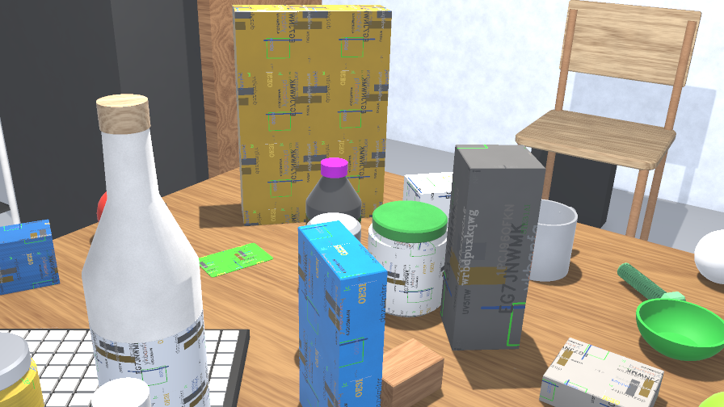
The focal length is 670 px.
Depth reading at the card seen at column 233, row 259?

847 mm

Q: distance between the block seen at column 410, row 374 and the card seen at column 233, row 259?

337 mm

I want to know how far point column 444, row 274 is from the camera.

723 mm

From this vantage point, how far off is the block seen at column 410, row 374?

592 mm

